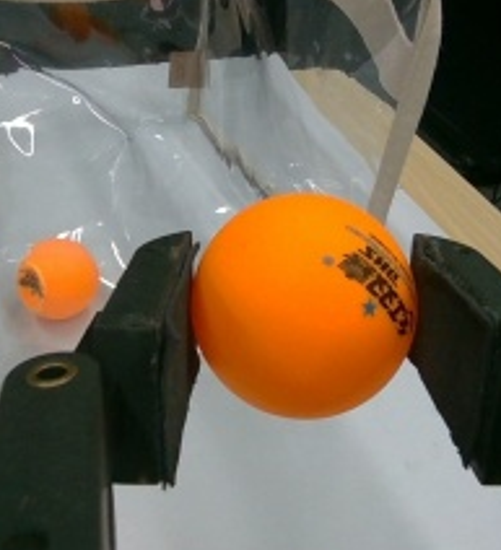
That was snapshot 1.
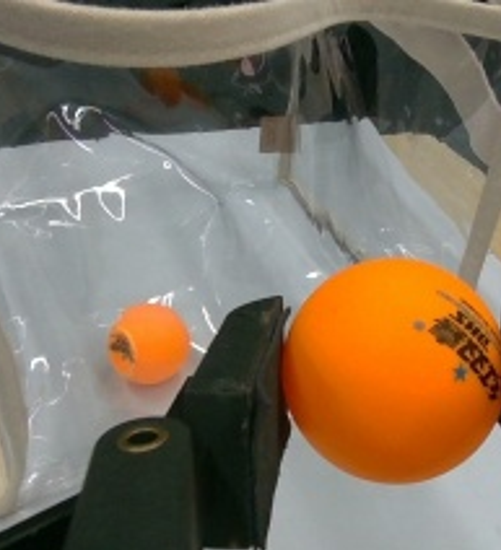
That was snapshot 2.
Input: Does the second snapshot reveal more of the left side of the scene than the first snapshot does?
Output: yes
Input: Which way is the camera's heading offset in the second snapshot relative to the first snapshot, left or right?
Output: left
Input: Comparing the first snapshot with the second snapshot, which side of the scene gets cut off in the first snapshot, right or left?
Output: left
